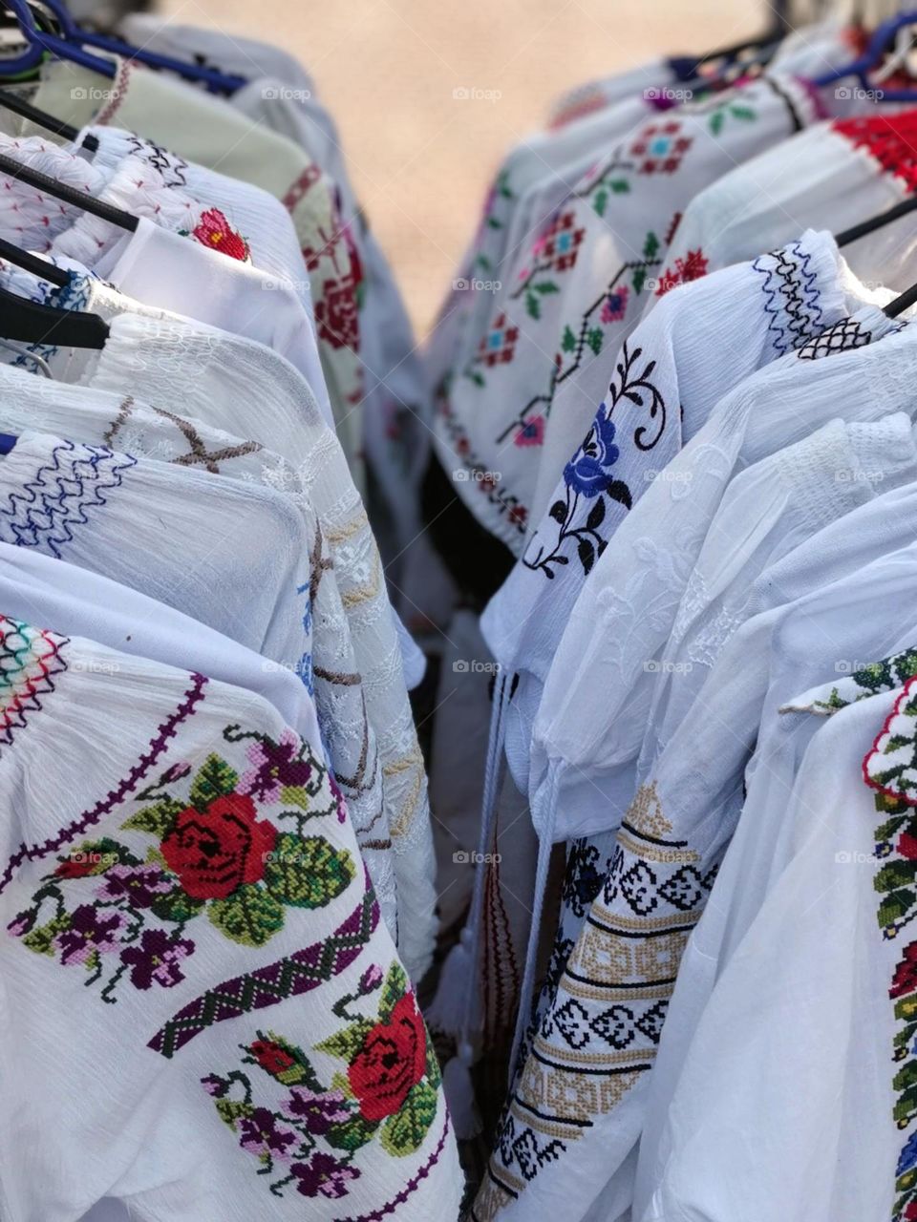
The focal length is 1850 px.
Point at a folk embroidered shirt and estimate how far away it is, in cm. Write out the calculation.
Location: (649, 443)
Opposite edges: (506, 750), (810, 232)
Span in the image = √((810 − 506)² + (750 − 232)²) = 601 px
True span ≈ 33.3 cm
Depth = focal length × true span / span in the image = 1850 × 33.3 / 601 = 102.5 cm
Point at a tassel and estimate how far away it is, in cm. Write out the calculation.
Location: (453, 989)
Opposite edges: (443, 1033), (467, 926)
Span in the image = √((467 − 443)² + (1033 − 926)²) = 110 px
True span ≈ 7.6 cm
Depth = focal length × true span / span in the image = 1850 × 7.6 / 110 = 127.8 cm
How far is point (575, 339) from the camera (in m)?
1.243
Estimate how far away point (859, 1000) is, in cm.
94.1
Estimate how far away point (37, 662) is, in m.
0.829
